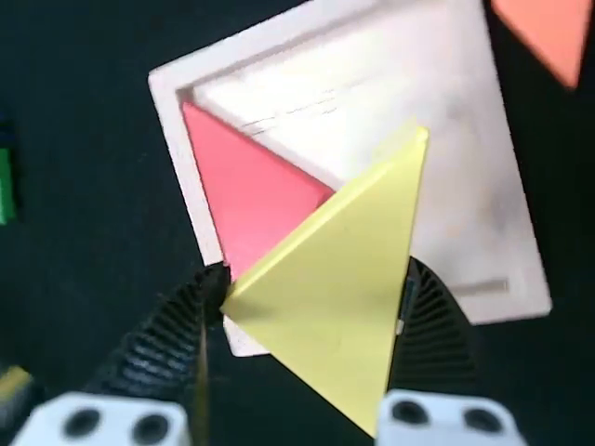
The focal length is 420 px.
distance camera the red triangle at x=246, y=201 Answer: The red triangle at x=246, y=201 sits about 17.1 cm away.
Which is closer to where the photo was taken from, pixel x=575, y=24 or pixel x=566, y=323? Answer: Looks like pixel x=575, y=24.
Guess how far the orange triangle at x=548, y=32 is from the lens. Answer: Estimated at 12.4 cm.
